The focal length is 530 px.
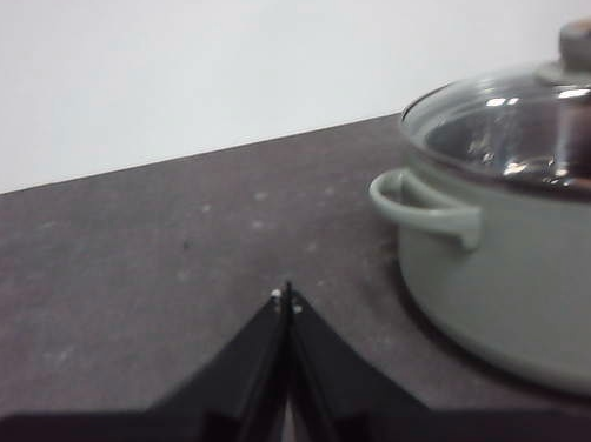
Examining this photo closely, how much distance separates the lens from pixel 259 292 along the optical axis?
1.471 feet

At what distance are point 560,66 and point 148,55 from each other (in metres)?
0.533

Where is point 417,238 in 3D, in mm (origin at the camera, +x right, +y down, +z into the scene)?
(76, 11, 336)

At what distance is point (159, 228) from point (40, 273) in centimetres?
12.3

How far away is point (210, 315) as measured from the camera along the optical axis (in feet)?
1.403

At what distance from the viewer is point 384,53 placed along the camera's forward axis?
78.0 cm

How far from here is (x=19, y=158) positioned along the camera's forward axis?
71.9 cm

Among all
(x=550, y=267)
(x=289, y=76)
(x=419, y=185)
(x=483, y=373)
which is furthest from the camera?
(x=289, y=76)

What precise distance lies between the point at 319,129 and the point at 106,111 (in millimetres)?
306

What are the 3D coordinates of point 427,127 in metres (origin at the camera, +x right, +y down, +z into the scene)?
(0.092, -0.065, 0.371)

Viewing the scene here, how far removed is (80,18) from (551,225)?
620 millimetres

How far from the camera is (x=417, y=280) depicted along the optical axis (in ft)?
1.165

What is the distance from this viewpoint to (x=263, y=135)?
0.792 m

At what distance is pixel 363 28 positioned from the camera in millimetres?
755

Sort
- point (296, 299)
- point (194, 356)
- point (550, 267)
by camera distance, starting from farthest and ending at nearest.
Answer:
point (194, 356), point (550, 267), point (296, 299)

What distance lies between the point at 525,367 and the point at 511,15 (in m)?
0.658

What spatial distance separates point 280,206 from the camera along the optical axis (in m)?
0.590

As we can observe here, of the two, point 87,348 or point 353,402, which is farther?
point 87,348

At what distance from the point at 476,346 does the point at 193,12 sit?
0.561m

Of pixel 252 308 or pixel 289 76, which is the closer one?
pixel 252 308

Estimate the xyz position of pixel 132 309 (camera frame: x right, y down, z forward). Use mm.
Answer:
(-136, 74, 449)

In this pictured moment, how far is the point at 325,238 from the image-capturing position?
1.694 ft
